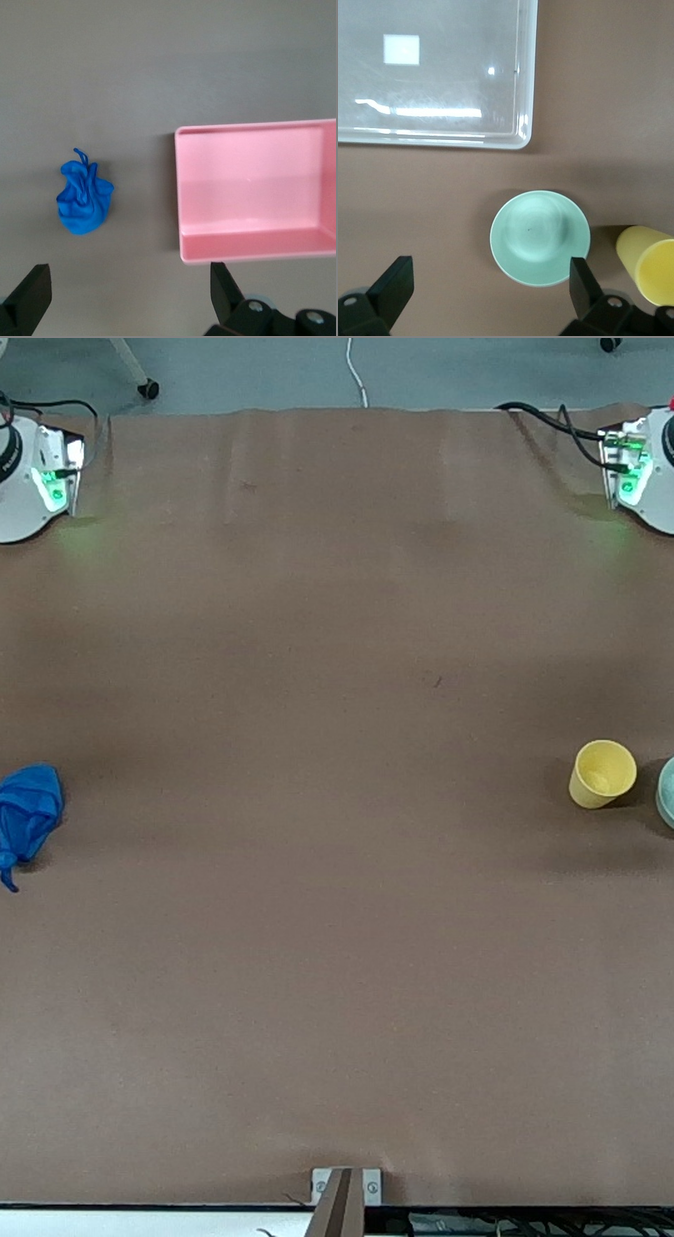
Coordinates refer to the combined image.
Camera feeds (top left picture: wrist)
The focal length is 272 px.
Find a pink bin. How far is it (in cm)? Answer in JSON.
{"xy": [269, 190], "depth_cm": 56.1}
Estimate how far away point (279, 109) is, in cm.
53.4
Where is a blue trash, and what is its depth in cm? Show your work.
Location: (84, 198)
Opposite edges: (80, 234), (88, 164)
Span in the image = sqrt((88 - 80)^2 + (234 - 164)^2) = 70 px
True span ≈ 14.6 cm
Depth = focal length * true span / span in the image = 272 * 14.6 / 70 = 56.7 cm
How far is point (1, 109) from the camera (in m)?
0.533
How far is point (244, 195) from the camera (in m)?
0.562
